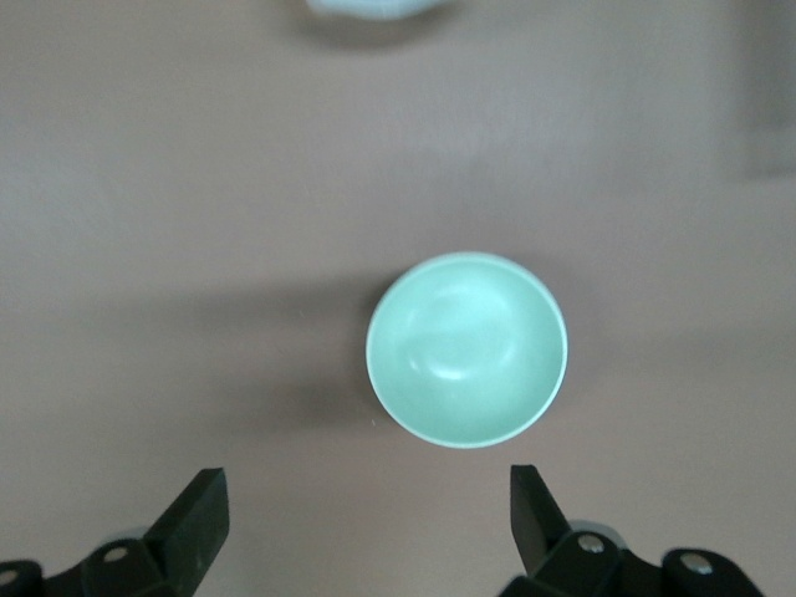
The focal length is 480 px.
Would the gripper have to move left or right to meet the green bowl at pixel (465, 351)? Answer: right
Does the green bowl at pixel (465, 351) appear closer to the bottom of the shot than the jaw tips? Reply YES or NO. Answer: NO
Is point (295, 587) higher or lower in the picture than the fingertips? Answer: lower
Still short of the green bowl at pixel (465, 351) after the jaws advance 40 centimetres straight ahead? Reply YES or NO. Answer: NO
